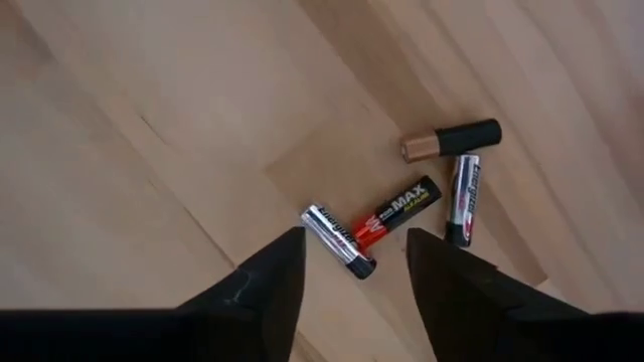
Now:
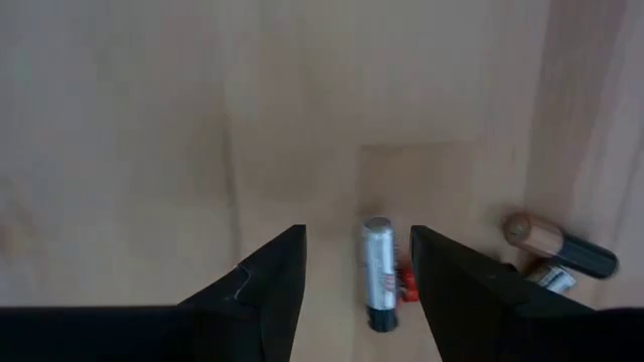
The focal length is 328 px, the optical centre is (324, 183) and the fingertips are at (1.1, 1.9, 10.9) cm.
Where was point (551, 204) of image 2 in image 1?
[421, 114]
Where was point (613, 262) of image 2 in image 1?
[496, 124]
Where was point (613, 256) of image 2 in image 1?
[491, 120]
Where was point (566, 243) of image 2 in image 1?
[441, 138]
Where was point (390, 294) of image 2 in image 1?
[347, 247]
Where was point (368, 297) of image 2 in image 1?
[341, 259]
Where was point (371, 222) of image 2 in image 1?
[305, 209]
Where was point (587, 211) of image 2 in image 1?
[454, 98]
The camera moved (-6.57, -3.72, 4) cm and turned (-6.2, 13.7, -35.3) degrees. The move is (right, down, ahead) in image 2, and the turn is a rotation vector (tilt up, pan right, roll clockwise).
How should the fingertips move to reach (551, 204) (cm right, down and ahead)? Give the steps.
In image 1: (421, 114)
Lens distortion: small
Corrected for the turn = (421, 114) rotated by (6.2, -13.7, 35.3) degrees = (377, 127)
Parallax in x = 377 − 551 = -174 px
Pixels from centre = 377 − 324 = 53 px
Depth = (focal length × move right − pixels from centre × move ahead) / parallax = (328 × (-6.57) − 53 × 4) / (-174) = (-2154.96 − 212) / (-174) = -2366.96 / (-174) = 13.6 cm
Right of the camera = (x − centre x) × depth / focal length = (551 − 324) × 13.6 / 328 = 9.4 cm
Down from the camera = (y − centre y) × depth / focal length = (204 − 183) × 13.6 / 328 = 0.9 cm
Offset = (right, down, depth) − fingertips = (9.4, 0.9, 13.6) − (1.1, 1.9, 10.9) = (8.3, -1.0, 2.7) cm
Between the fingers? no
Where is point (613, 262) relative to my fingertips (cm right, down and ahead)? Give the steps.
In image 1: (496, 124)
Lens distortion: small
Corrected for the turn = (496, 124) rotated by (6.2, -13.7, 35.3) degrees = (423, 176)
Parallax in x = 423 − 613 = -190 px
Pixels from centre = 423 − 324 = 99 px
Depth = (focal length × move right − pixels from centre × move ahead) / parallax = (328 × (-6.57) − 99 × 4) / (-190) = (-2154.96 − 396) / (-190) = -2550.96 / (-190) = 13.4 cm
Right of the camera = (x − centre x) × depth / focal length = (613 − 324) × 13.4 / 328 = 11.8 cm
Down from the camera = (y − centre y) × depth / focal length = (262 − 183) × 13.4 / 328 = 3.2 cm
Offset = (right, down, depth) − fingertips = (11.8, 3.2, 13.4) − (1.1, 1.9, 10.9) = (10.7, 1.3, 2.5) cm
Between the fingers? no
